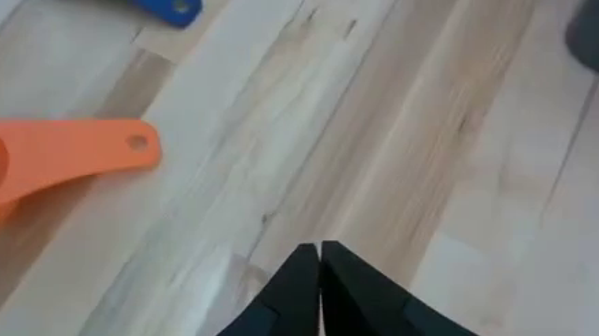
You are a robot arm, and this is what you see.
How much distance lies between the surface at column 194, row 66 and the surface at column 130, row 119, point to point? Measure in m. Reply in plain English.
Best guess: 0.051 m.
camera to the surface at column 194, row 66 distance pls
Measure in m. Reply in plain English.
0.270 m, roughly.
Judge whether the surface at column 421, row 62 lies more than 0.6 m away from the camera. Return a boolean.
False
How far off is the surface at column 129, row 142 from whoever took this picture? Measure in m. Reply in plain English.
Approximately 0.241 m.
Say how far the surface at column 345, row 123 is from the surface at column 129, row 142. Measure in m. Reply in plain English.
About 0.120 m.
